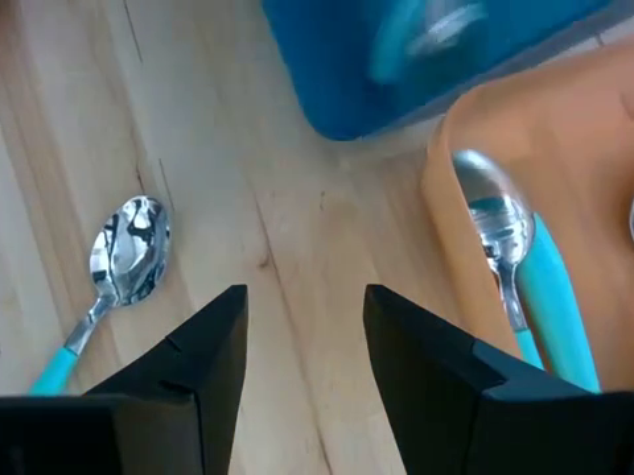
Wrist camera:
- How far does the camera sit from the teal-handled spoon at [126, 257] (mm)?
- 188 mm.
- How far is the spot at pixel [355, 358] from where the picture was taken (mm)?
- 204 mm.
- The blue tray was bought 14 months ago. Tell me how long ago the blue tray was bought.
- 14 months ago
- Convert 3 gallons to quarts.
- 3 gallons is equal to 12 quarts.
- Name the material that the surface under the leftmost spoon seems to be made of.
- Wood
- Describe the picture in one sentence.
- A black gripper is above a wooden surface with a teal-handled spoon on the left, a blue tray at the top, and an orange tray holding utensils on the right.
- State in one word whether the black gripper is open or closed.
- Open
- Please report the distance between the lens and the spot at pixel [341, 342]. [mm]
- 204 mm.
